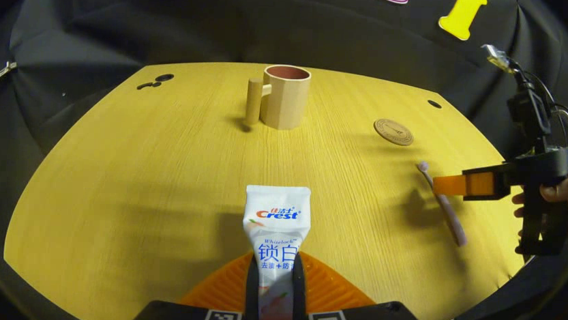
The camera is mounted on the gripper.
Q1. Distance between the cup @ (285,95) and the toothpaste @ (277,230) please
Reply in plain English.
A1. approx 255 millimeters

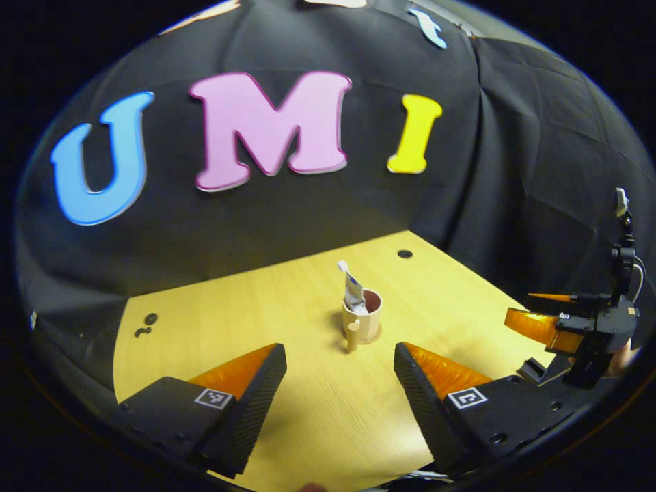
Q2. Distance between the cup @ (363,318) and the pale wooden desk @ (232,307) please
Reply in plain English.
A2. approx 346 millimeters

